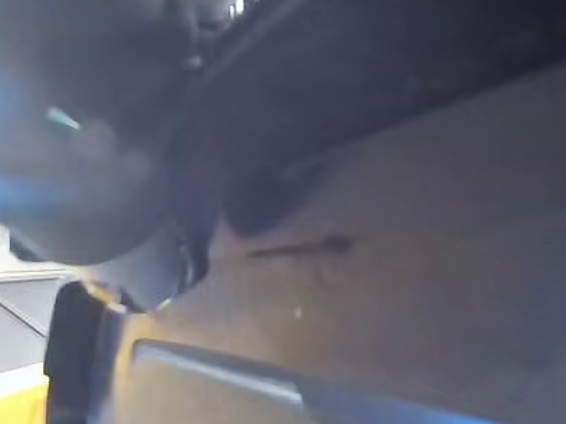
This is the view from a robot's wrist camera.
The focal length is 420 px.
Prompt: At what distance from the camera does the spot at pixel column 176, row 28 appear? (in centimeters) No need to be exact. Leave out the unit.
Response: 9

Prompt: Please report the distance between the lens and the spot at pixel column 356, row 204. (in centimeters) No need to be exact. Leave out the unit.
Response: 11

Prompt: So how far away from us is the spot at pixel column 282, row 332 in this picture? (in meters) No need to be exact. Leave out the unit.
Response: 0.12

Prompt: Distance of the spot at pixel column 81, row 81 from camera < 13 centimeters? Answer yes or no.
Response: Yes

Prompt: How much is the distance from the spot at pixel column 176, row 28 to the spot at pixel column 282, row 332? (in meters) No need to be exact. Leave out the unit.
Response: 0.08

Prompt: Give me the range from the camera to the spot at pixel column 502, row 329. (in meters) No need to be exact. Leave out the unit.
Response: 0.08

